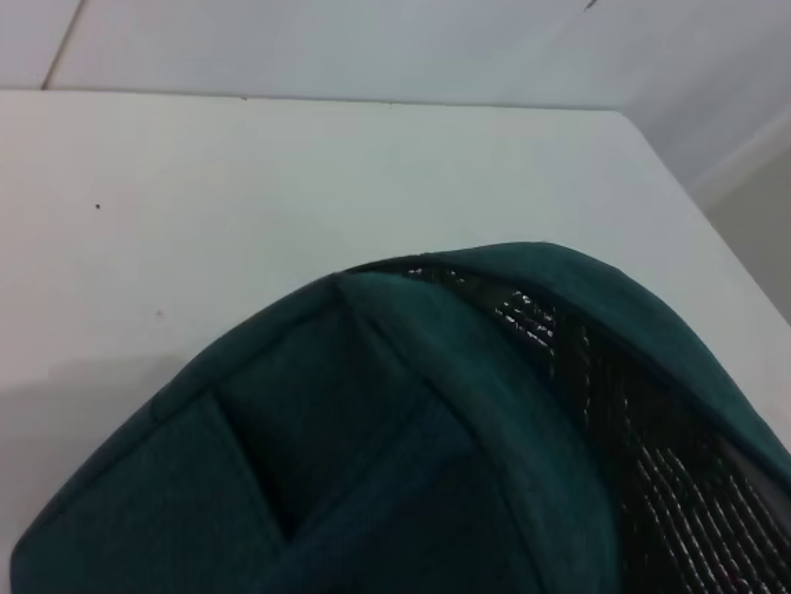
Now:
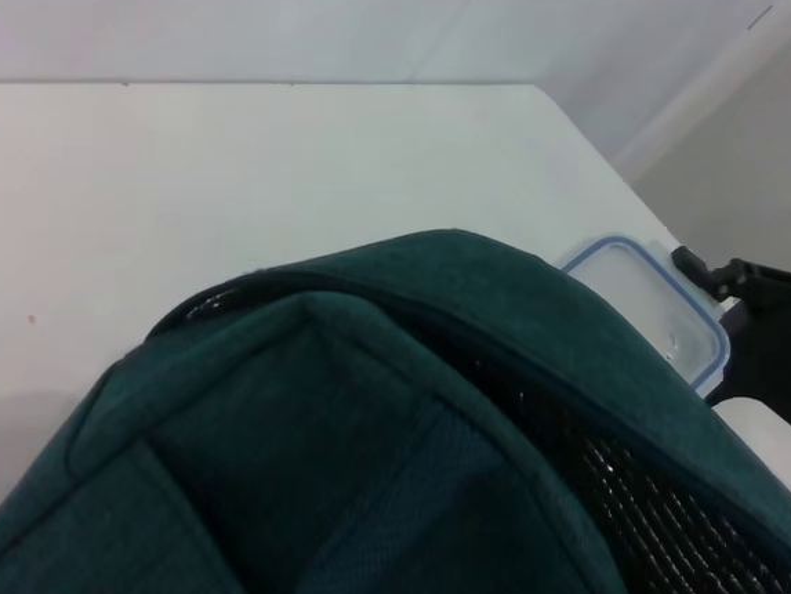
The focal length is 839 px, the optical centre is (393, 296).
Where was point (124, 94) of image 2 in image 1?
[243, 108]
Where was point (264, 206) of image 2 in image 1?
[361, 219]
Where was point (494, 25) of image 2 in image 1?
[588, 55]
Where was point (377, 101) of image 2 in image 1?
[469, 123]
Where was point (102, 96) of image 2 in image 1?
[224, 108]
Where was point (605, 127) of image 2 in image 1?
[684, 155]
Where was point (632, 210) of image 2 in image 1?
[708, 243]
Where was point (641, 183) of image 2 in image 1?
[715, 210]
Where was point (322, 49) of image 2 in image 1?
[423, 72]
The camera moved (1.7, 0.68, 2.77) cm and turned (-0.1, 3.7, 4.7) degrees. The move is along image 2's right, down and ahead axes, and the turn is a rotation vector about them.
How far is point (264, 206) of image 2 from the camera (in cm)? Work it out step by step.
In image 1: (361, 219)
Lens distortion: small
With the camera's turn undone = (361, 219) rotated by (0.1, -3.7, -4.7) degrees = (300, 222)
Shift in x = 300 - 264 = 36 px
Pixels from centre = 300 - 393 = -93 px
Depth = (focal length × move right - pixels from centre × move ahead) / shift = (839 × 1.7 - (-93) × 2.77) / 36 = (1426.3 - (-257.61)) / 36 = 1683.91 / 36 = 46.8 cm
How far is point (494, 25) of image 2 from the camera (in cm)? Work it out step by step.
In image 1: (588, 55)
Lens distortion: small
With the camera's turn undone = (588, 55) rotated by (0.1, -3.7, -4.7) degrees = (512, 44)
Shift in y = 44 - 25 = 19 px
Pixels from centre = 44 - 296 = -252 px
Depth = (focal length × move down - pixels from centre × move ahead) / shift = (839 × 0.68 - (-252) × 2.77) / 19 = (570.52 - (-698.04)) / 19 = 1268.56 / 19 = 66.8 cm
